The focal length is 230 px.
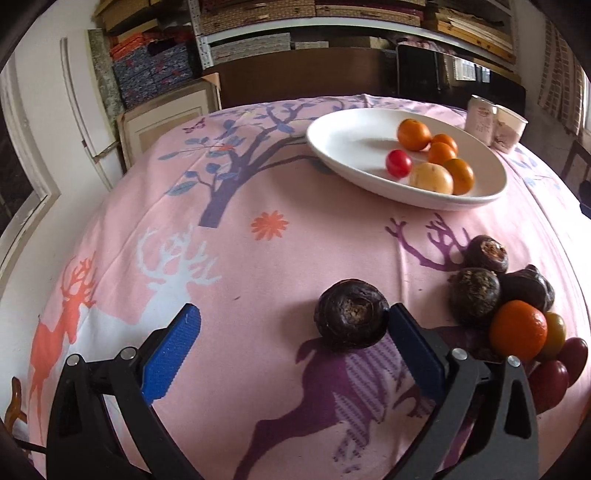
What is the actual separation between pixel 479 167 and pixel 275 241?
0.275 m

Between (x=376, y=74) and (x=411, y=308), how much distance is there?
3.733 ft

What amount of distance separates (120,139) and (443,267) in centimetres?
148.2

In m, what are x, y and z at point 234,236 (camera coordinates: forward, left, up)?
(0.187, 0.049, 0.005)

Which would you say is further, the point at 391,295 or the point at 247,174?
the point at 247,174

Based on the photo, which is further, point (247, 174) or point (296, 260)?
point (247, 174)

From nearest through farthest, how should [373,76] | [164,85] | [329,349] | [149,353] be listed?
[149,353] → [329,349] → [373,76] → [164,85]

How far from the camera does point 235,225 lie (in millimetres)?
196

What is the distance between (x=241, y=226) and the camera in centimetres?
19.5

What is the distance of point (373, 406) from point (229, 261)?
14.0cm

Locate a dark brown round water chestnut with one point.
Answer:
(351, 314)

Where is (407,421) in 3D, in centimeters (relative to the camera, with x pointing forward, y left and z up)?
(8.2, -6.2, -9.7)

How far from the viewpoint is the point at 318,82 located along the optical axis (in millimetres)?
871

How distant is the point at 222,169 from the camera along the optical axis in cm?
27.1

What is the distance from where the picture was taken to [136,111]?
2.828 ft

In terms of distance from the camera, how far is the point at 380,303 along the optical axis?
0.365ft

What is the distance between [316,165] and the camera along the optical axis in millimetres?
245

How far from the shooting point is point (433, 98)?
78.5 centimetres
